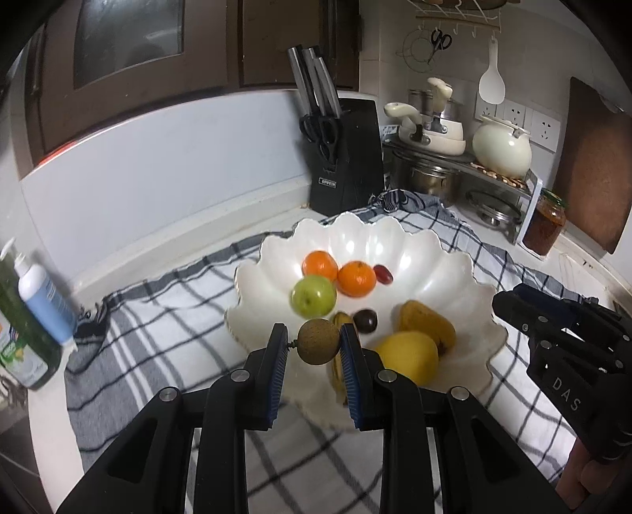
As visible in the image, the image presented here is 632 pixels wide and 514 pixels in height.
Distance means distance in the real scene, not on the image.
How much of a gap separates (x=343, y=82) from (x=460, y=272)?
0.556 meters

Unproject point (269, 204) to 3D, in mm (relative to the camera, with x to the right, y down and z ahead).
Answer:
(-85, -124, 456)

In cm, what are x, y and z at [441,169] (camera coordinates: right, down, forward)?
(29.0, -22.4, 46.2)

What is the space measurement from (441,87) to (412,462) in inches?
18.13

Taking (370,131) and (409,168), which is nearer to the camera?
(370,131)

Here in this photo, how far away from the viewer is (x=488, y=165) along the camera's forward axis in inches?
16.28

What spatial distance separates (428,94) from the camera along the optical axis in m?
0.390

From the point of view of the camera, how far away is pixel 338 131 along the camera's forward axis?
13.74 inches

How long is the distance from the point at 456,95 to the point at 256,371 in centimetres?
77.1

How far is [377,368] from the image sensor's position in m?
0.083

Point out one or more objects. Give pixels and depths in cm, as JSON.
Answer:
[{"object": "small brown longan", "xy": [318, 342], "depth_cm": 11.2}]

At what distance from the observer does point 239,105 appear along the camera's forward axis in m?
0.323

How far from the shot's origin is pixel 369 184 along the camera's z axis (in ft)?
1.534

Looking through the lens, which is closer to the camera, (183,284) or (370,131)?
(183,284)

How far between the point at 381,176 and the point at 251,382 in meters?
0.508

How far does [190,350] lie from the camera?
0.800ft

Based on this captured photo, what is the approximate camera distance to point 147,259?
327mm

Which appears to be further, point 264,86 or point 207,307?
point 264,86
